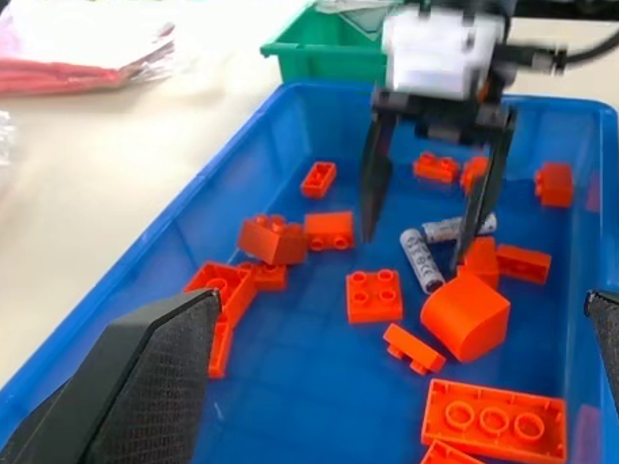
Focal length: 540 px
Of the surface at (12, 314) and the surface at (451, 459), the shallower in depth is the surface at (451, 459).
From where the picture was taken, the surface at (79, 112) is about 57.5 centimetres away.
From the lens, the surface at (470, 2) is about 24.3 centimetres away.
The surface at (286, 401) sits 25.6 centimetres from the camera.
